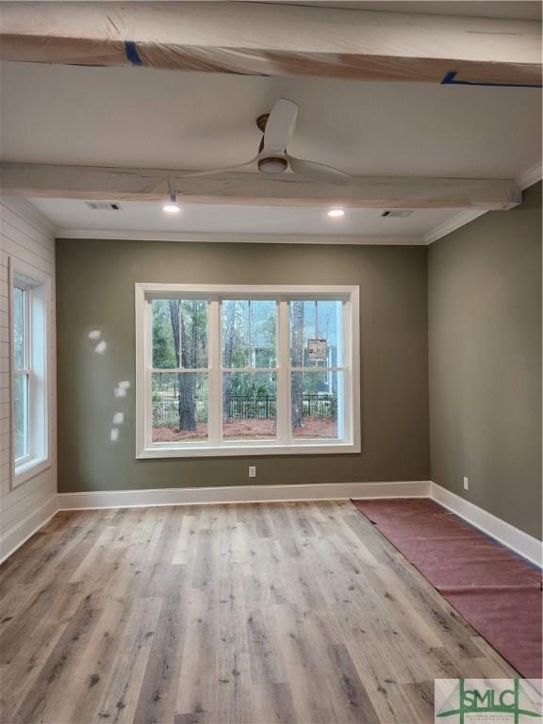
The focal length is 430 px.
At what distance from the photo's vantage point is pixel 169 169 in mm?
3123

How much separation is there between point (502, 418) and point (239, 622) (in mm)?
2579

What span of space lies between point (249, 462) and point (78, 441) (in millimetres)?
1779

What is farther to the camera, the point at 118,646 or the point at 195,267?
the point at 195,267

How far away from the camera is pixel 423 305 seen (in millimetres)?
4887

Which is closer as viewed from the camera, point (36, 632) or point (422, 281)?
point (36, 632)

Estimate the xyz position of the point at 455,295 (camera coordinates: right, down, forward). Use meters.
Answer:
(1.82, -0.66, 4.28)

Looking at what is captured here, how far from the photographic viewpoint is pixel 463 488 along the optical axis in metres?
4.16

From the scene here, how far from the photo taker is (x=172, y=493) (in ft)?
14.9

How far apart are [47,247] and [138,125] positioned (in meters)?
2.26

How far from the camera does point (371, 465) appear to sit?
4.78 m

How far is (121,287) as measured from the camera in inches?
179

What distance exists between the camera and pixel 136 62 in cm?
166

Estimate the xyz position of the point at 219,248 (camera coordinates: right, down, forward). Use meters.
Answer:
(-0.56, -1.22, 4.66)

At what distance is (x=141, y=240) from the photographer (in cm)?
457

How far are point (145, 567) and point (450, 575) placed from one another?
2.14 m

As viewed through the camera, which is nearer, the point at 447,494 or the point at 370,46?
the point at 370,46

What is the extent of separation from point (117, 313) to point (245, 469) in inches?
84.3

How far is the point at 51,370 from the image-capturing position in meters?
4.32

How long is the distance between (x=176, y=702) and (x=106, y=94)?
289 cm

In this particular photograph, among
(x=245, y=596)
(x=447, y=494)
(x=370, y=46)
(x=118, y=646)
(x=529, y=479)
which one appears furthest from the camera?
(x=447, y=494)

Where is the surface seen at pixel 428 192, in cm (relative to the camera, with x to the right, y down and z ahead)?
(119, -128, 329)

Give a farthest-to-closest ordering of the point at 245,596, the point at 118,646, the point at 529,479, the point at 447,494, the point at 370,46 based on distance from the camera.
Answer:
the point at 447,494, the point at 529,479, the point at 245,596, the point at 118,646, the point at 370,46
